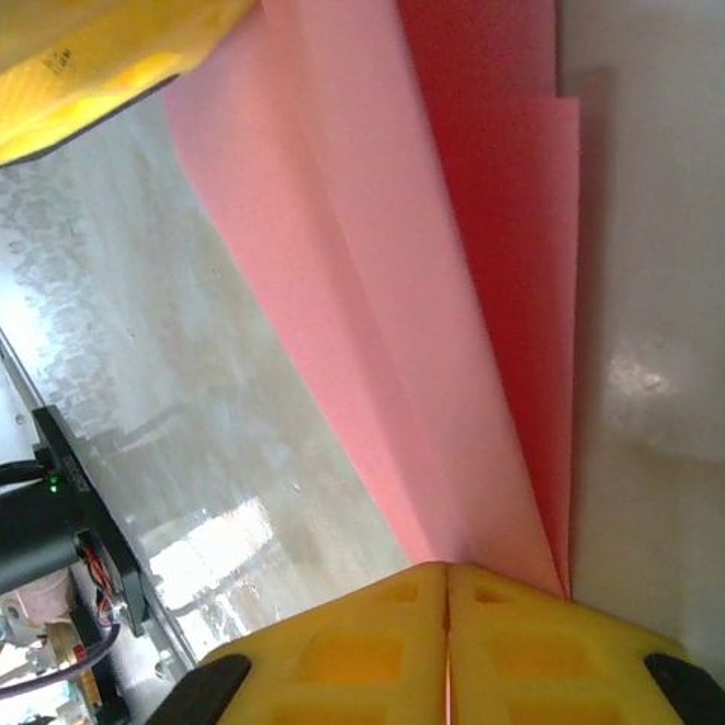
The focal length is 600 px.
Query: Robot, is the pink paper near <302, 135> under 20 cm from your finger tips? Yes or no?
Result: yes
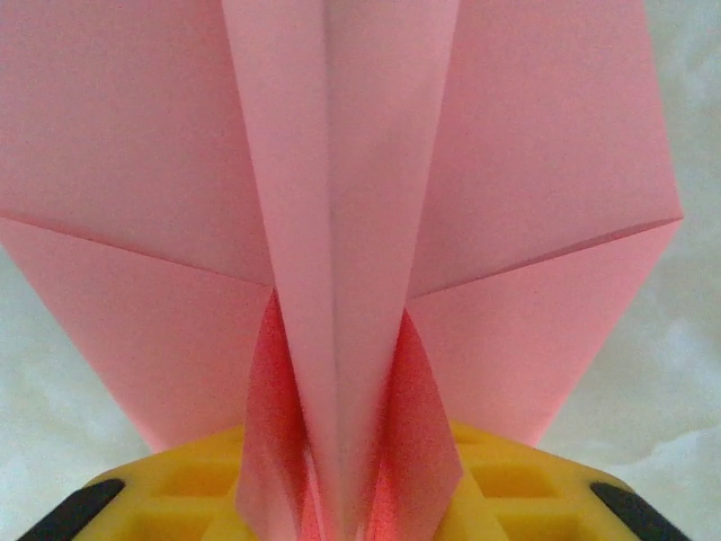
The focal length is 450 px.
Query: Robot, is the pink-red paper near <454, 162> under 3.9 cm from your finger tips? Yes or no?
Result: no
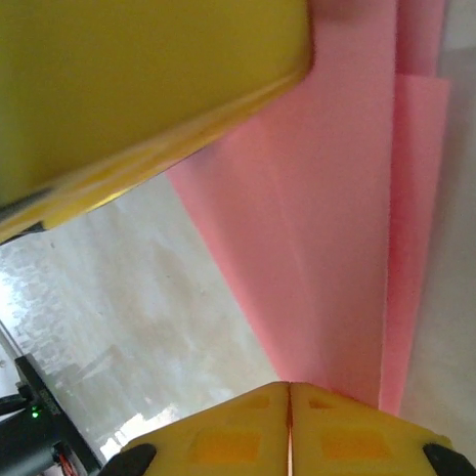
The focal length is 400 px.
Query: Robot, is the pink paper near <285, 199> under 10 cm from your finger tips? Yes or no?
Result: yes
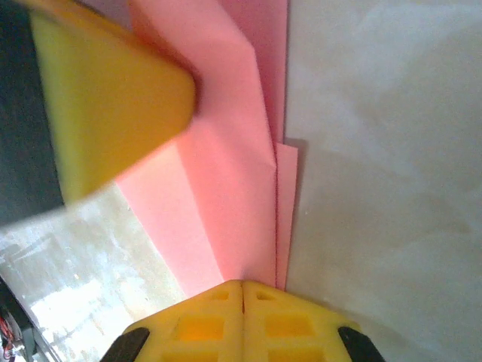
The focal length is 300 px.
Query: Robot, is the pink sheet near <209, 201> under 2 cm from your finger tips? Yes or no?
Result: no
